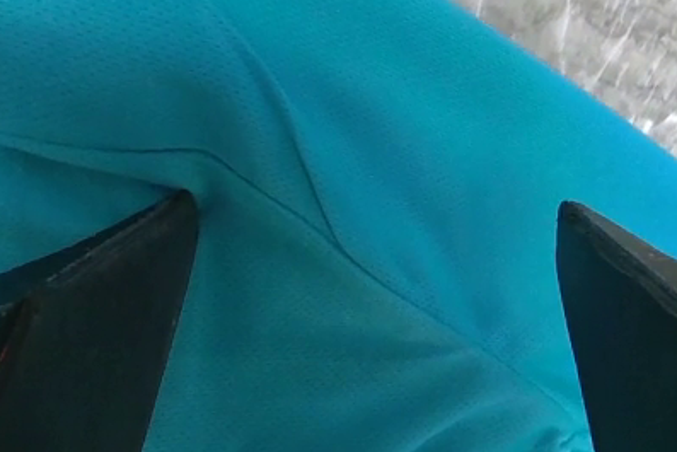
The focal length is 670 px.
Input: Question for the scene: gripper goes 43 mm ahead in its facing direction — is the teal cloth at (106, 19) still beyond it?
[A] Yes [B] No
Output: [B] No
